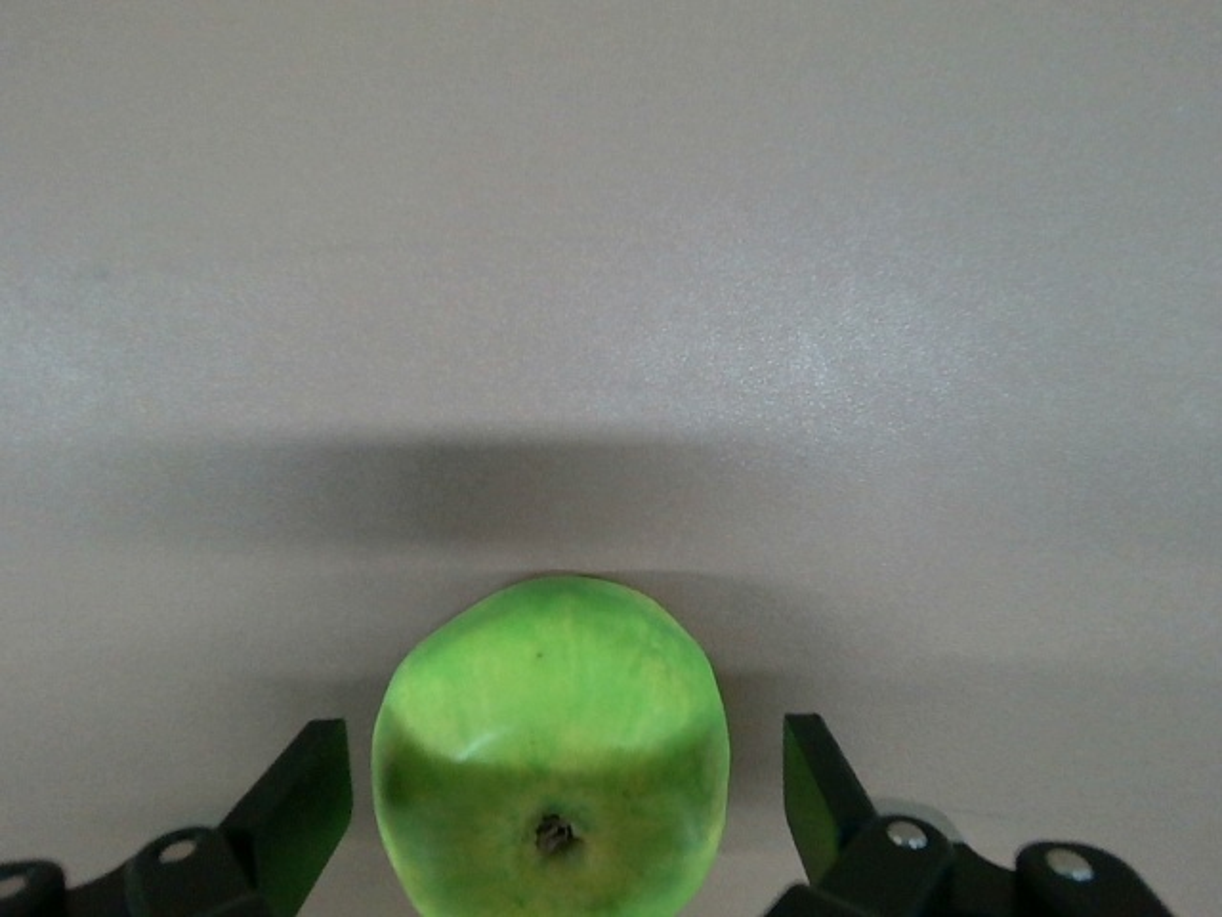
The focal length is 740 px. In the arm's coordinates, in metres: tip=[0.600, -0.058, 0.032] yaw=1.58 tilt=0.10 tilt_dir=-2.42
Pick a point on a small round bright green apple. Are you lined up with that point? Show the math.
Small round bright green apple: pixel (554, 751)
Spot straight below the gripper: (566, 730)
Error right in the picture ≈ 0.001 m
Error up in the picture ≈ 0.007 m (as if seen from straight overhead; perspective puts the point's pixel below the landing spot)
Picture right, in the arm's axes = (cos(yaw), sin(yaw)) = (cos(1.58), sin(1.58)) = (-0.009, 1.000)
Picture up, in the arm's axes = (-sin(yaw), cos(yaw)) = (-1.000, -0.009)
Move = error right * picture right + error up * picture up = 0.001 * (-0.009, 1.000) + 0.007 * (-1.000, -0.009) = (-0.007, 0.001) m
Target = tip + move = (0.600, -0.058) + (-0.007, 0.001) = (0.593, -0.057) m
Distance to move = sqrt((-0.007)^2 + 0.001^2) = 0.007 m
Lined up (within 0.02 m)? 0.007 < 0.02, so yes
